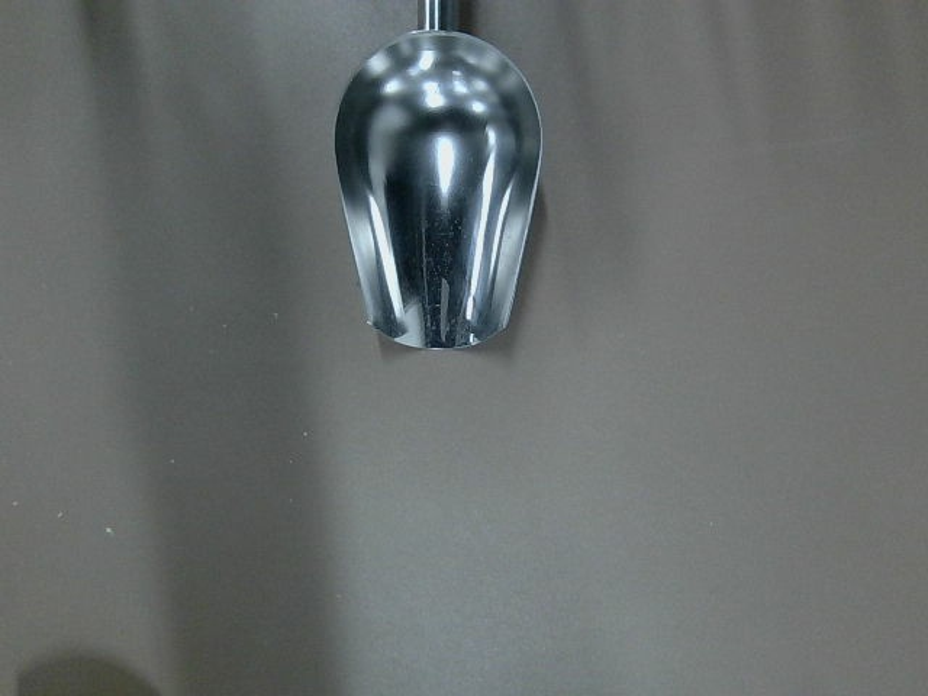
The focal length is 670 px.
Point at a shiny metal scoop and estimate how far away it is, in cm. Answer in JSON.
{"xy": [440, 123], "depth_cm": 30.5}
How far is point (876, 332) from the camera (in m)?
0.353
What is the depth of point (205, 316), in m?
0.346
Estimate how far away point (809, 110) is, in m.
0.349
